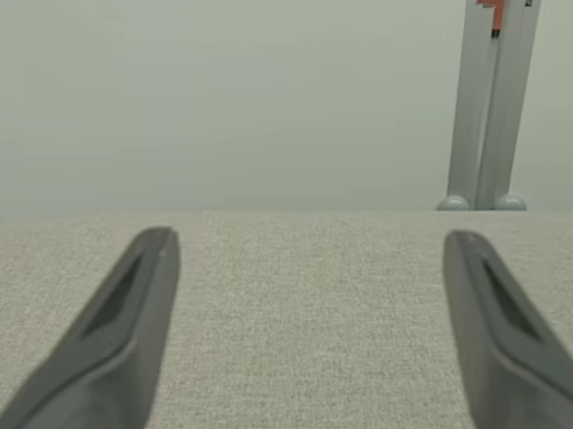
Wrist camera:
Who's closer to the camera, the surface at [247, 356] or the surface at [141, 405]?
Answer:
the surface at [141, 405]
Give me the range from the camera to the surface at [344, 207]. A rough figure will do. Spell it out.
Answer:
eighty-four centimetres
Depth order question: does the surface at [23, 275] come after the surface at [253, 424] going away from the camera? (yes/no)
Answer:
yes
